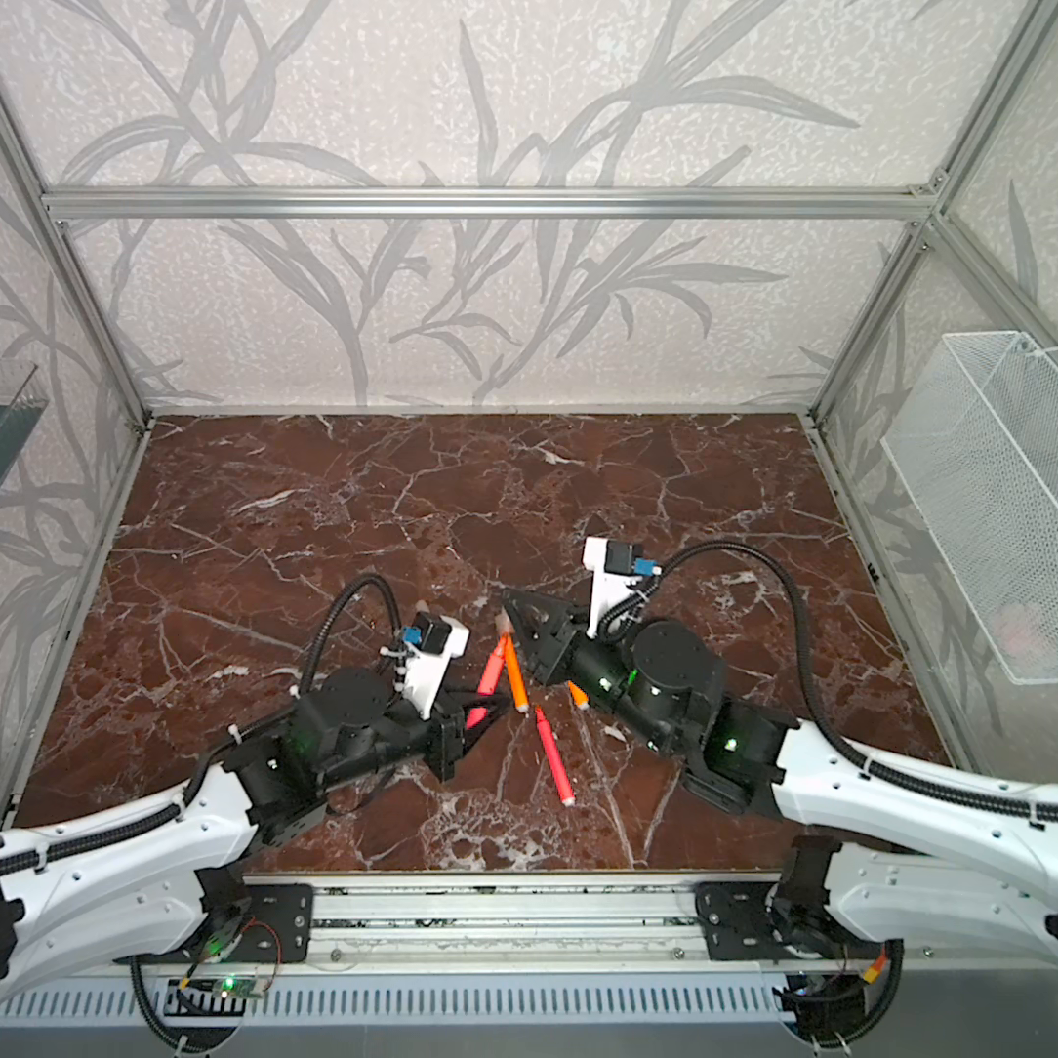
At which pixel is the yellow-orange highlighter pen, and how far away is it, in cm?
(519, 693), 90.7 cm
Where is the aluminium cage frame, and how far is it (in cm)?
(133, 398), 122.6 cm
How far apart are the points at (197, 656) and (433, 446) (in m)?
0.485
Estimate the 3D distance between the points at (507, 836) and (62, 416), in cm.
84.7
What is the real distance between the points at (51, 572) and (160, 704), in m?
0.281
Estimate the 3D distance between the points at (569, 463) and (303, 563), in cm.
45.2
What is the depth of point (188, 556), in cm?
105.5
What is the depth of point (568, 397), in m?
1.274
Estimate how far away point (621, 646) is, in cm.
64.9
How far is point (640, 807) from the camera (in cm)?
83.2
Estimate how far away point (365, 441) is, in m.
1.208
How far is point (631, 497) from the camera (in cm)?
113.0
